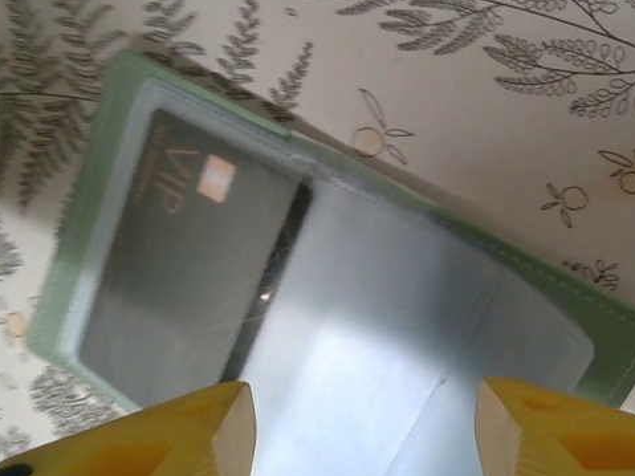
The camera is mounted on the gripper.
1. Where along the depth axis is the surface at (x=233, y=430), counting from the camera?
84 millimetres
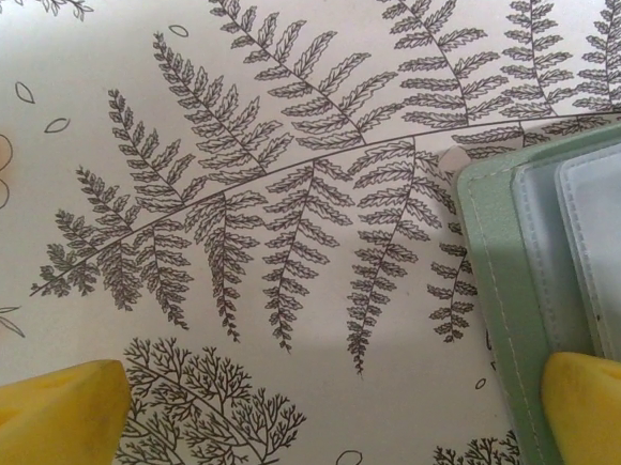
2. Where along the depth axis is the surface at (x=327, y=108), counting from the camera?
100 millimetres
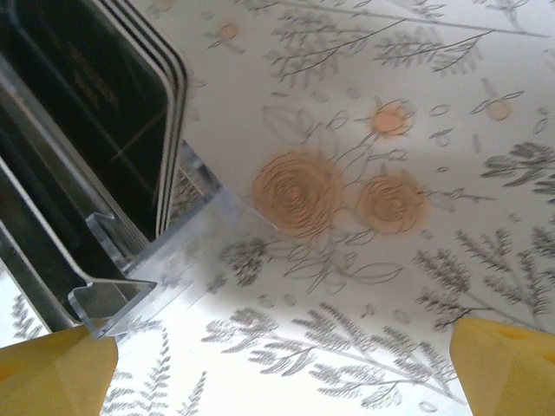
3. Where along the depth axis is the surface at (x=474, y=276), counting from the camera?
142 millimetres
